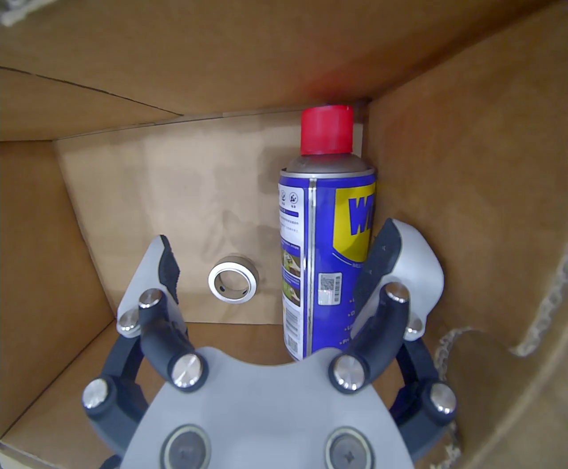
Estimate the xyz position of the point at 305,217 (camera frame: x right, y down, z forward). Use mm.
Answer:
(20, -6, 131)

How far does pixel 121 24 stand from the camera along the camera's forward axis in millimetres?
49

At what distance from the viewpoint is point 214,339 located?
23.3 centimetres

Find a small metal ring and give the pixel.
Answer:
(233, 282)

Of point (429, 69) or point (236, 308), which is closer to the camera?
point (429, 69)

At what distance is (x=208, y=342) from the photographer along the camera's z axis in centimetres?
23.0

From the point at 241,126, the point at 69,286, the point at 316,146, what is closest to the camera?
the point at 316,146

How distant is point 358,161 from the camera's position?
12.9 cm

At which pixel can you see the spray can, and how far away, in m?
(329, 249), 0.132 m

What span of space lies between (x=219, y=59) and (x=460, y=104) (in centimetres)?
8.6

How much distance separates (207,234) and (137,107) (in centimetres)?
11.8

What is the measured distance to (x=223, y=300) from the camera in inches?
8.81

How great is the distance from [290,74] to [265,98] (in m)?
0.045

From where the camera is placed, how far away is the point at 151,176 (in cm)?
19.9

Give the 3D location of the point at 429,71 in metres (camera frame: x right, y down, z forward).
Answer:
(0.065, -0.064, 0.080)

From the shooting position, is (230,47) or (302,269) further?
(302,269)

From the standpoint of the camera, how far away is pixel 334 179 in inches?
4.69

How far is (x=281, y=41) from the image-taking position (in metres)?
0.065

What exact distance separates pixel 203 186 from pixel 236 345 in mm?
167
